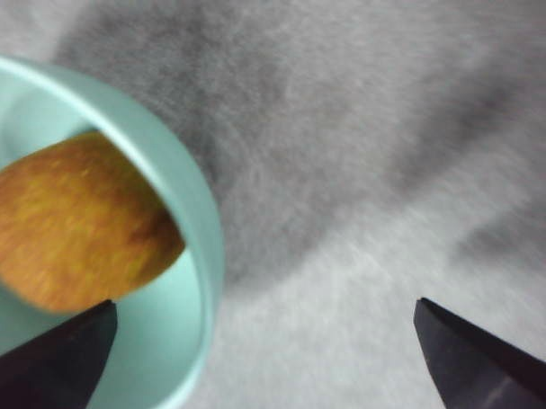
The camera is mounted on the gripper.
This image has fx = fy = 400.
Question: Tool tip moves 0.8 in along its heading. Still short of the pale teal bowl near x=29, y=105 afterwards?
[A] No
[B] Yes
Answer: B

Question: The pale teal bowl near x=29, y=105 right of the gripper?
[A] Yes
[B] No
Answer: B

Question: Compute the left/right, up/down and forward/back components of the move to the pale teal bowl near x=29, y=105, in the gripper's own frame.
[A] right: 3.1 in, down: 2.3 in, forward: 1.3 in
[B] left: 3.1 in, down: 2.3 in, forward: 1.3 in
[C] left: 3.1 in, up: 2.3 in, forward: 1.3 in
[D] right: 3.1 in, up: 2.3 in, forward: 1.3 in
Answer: C

